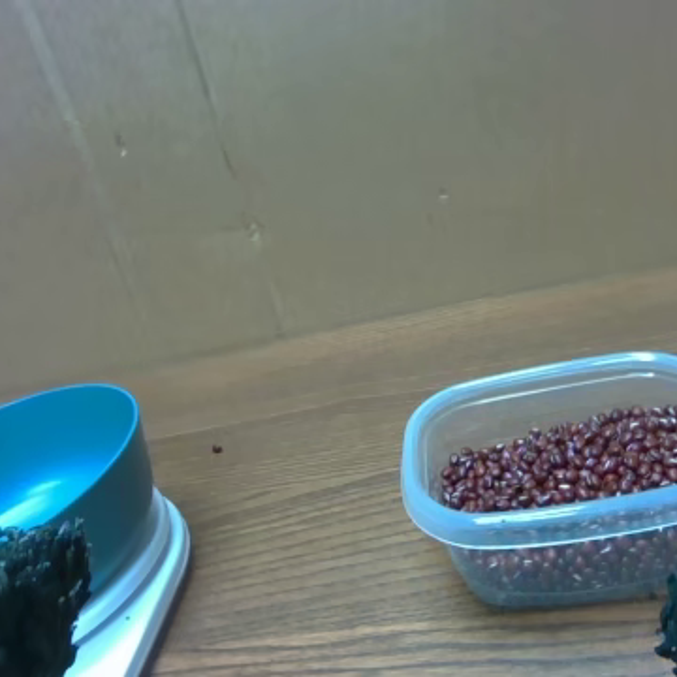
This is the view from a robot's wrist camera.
How distant is the scale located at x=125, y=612 from the gripper fingertips? A rough figure will do.
28 cm
How far is the bowl located at x=572, y=553 laterally from where the fingertips are? A rough figure will do.
right 8 cm
How far forward until the jaws are level with the bowl located at x=572, y=553? A rough figure will do.
12 cm
